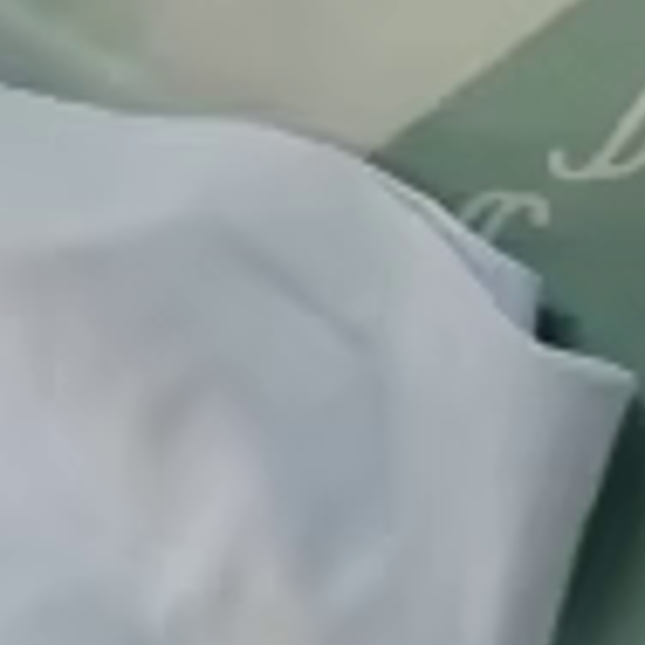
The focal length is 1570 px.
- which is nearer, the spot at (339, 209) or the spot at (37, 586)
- the spot at (339, 209)
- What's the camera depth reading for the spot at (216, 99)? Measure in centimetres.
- 26.5 cm
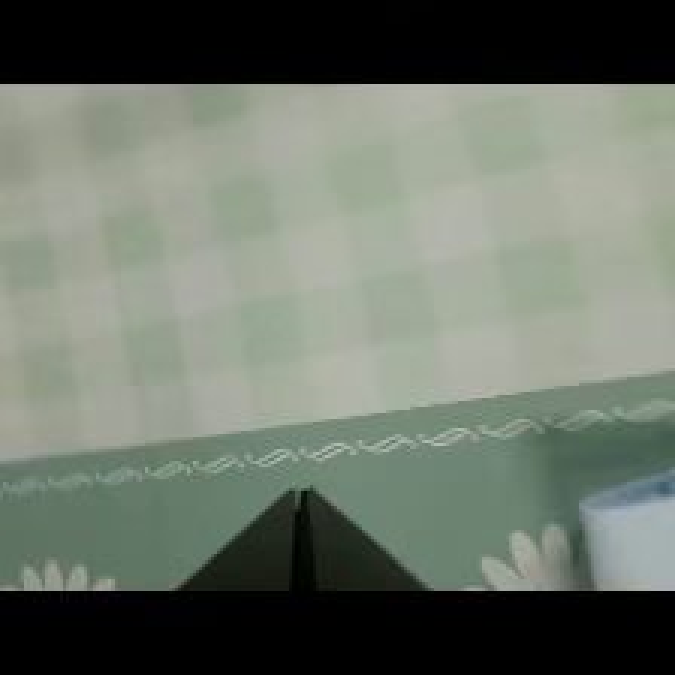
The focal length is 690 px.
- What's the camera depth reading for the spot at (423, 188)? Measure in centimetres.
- 40.4 cm
